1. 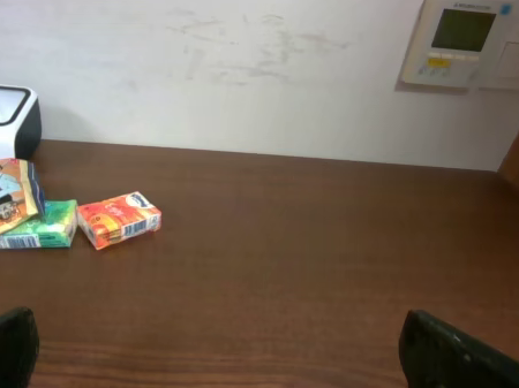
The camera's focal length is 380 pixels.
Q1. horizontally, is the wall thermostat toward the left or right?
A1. right

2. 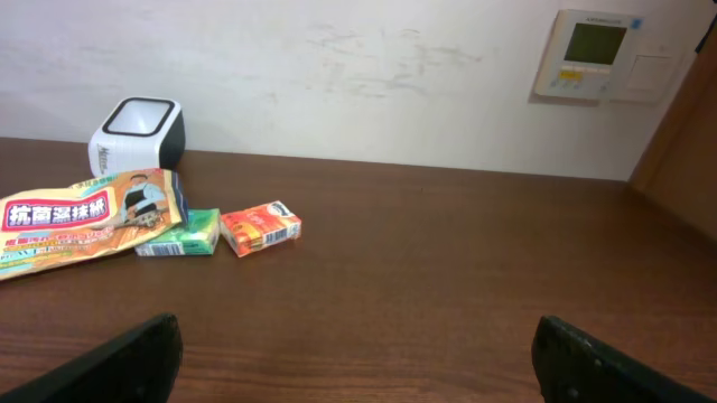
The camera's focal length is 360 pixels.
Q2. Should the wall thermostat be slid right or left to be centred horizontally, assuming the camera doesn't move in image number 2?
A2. left

